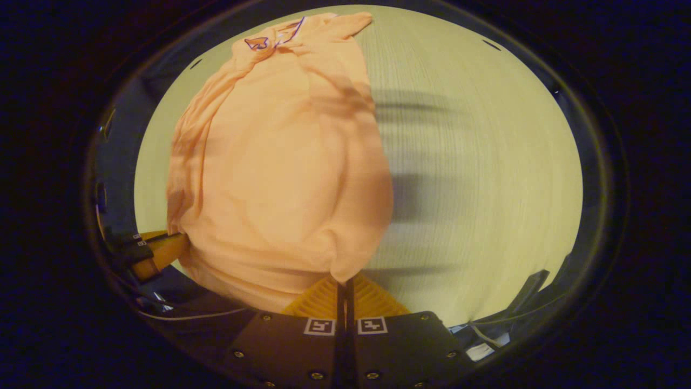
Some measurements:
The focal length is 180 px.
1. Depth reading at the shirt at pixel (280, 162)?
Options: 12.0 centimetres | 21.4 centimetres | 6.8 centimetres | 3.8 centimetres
12.0 centimetres
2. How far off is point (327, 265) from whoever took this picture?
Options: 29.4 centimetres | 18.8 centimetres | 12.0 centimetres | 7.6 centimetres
12.0 centimetres
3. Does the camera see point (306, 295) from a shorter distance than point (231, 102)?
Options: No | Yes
Yes
